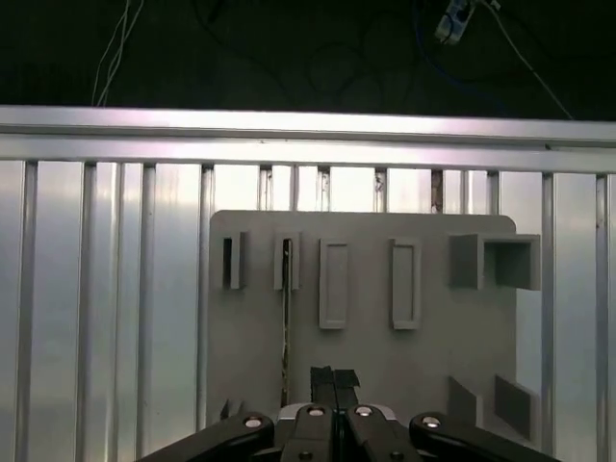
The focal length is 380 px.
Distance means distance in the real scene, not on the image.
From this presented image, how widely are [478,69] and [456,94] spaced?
0.10m

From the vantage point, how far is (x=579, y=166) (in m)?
0.27

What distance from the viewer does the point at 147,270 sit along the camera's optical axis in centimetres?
25.9

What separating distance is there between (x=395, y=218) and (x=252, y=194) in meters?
0.10

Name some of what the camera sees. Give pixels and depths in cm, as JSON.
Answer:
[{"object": "ram", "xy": [286, 332], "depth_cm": 24.8}, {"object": "tray", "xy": [366, 357], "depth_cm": 25.2}, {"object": "slotted block", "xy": [286, 263], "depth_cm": 23.4}]

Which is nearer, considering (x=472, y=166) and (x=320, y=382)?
(x=320, y=382)

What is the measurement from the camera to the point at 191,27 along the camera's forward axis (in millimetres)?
1101

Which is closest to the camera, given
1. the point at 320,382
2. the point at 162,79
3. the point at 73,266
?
the point at 320,382

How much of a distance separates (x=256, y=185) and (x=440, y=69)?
105.7 cm

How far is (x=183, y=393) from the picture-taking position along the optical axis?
0.26m

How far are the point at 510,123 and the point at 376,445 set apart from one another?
25.2 cm

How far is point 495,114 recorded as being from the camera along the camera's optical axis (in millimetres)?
1120

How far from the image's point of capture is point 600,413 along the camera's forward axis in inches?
10.40

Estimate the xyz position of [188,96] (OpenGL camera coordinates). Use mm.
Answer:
(-341, 404, -1094)

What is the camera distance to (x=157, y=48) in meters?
1.10

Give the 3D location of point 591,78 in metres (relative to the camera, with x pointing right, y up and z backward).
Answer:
(0.857, 0.476, -1.133)

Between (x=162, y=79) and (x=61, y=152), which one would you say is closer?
(x=61, y=152)

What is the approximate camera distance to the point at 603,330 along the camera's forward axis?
0.27 meters
